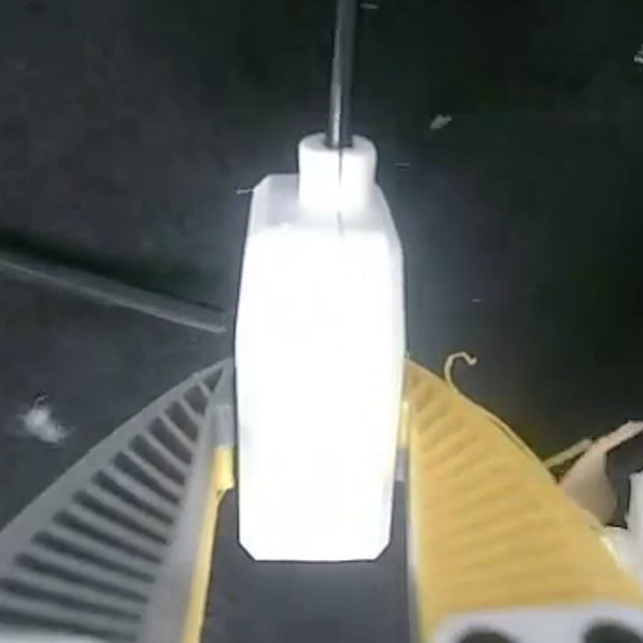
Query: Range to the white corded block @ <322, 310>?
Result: approximately 11.1 centimeters
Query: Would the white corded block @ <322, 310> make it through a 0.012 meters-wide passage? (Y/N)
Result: N
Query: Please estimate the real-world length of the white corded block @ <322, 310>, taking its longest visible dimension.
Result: approximately 6.6 centimeters
